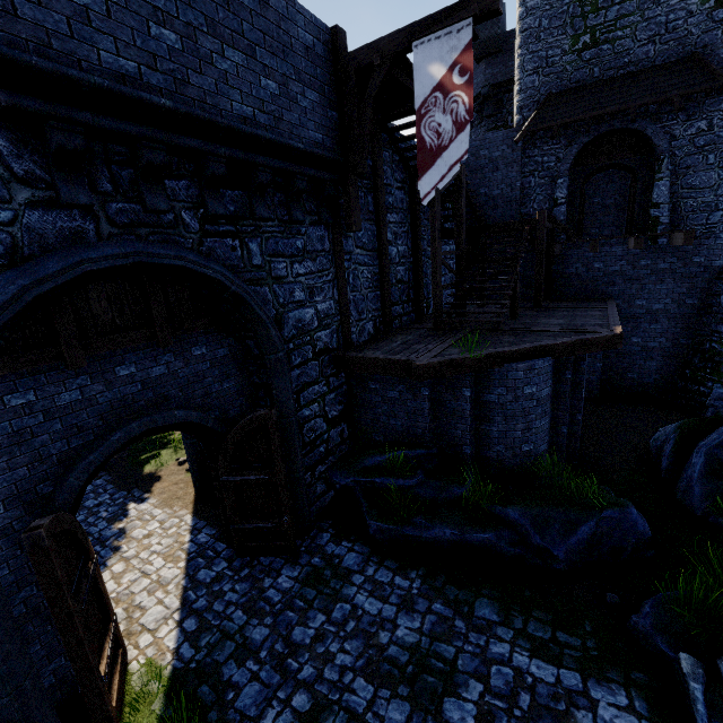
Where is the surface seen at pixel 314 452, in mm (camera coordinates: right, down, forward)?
(-1155, 2240, 8906)

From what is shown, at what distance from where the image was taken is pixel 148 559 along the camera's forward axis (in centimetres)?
838

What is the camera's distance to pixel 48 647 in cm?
541

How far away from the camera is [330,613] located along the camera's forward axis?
259 inches

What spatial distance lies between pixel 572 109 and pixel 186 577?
1893cm

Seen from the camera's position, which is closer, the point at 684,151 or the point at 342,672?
the point at 342,672

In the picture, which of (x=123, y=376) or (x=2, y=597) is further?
(x=123, y=376)

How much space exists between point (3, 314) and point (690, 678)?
9046mm

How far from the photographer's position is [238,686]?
5.64m

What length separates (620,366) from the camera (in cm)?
1501

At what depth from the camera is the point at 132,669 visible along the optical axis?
19.8ft

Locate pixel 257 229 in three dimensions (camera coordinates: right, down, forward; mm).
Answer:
(-2001, -2520, 6922)

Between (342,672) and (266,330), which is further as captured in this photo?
(266,330)

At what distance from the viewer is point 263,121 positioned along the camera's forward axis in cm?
627

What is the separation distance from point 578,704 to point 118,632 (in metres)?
6.90

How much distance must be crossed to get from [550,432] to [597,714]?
6.19 m

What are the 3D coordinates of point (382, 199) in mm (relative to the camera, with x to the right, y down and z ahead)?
(597, -4628, 10320)

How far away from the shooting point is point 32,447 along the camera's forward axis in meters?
5.09

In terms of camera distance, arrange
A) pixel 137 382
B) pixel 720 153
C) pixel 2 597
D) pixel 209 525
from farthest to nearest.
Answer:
pixel 720 153 > pixel 209 525 > pixel 137 382 > pixel 2 597

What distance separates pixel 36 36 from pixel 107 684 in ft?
26.5

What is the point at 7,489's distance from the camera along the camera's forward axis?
489 cm

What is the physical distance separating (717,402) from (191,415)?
521 inches

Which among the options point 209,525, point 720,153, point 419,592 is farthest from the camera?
point 720,153
